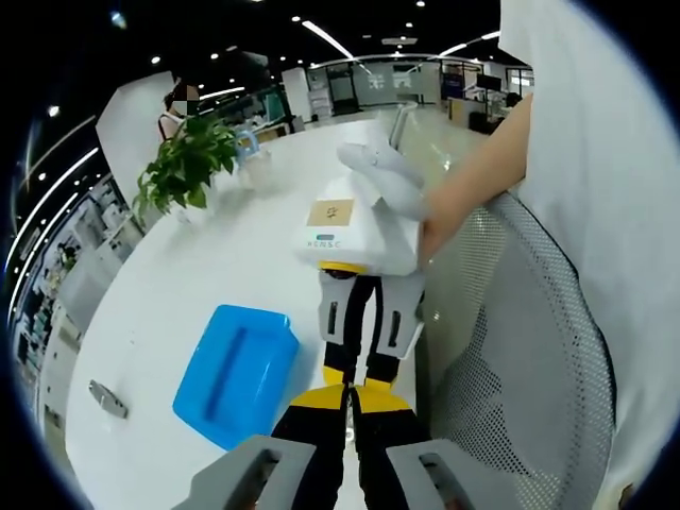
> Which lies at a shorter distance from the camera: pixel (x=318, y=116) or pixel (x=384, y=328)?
pixel (x=384, y=328)
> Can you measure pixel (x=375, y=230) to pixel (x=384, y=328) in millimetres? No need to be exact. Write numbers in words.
eighty-three millimetres
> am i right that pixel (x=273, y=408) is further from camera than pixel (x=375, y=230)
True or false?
true
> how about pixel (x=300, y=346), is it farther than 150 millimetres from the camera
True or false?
true
